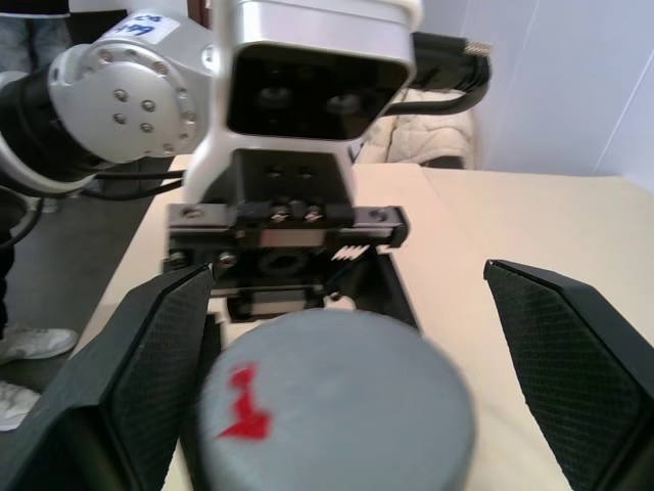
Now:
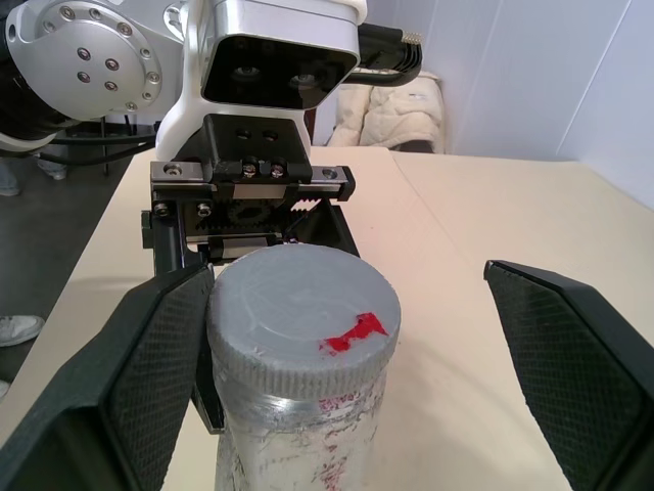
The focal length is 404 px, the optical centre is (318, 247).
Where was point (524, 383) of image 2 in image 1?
on the gripper
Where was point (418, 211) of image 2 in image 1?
[452, 231]
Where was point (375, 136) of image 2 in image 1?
[404, 152]
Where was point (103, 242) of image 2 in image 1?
[135, 265]
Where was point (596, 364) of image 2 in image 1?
on the gripper
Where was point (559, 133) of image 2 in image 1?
[598, 147]
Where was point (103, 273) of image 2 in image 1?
hidden
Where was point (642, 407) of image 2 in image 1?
on the gripper
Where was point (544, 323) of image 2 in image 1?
on the gripper
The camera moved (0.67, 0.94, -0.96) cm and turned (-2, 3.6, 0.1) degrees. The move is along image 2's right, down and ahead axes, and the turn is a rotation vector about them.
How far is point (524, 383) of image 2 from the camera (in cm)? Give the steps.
Same point in image 1: it moves with the camera, so can't triangulate
Depth by eye: about 8.6 cm
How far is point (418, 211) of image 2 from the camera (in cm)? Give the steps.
Same point in image 1: (452, 231)
Lens distortion: small
Corrected for the turn = (452, 231) rotated by (2, -3.6, -0.1) degrees = (425, 217)
Disparity in x = 425 - 418 = 7 px, too small to triangulate
Depth by eye: about 53.5 cm
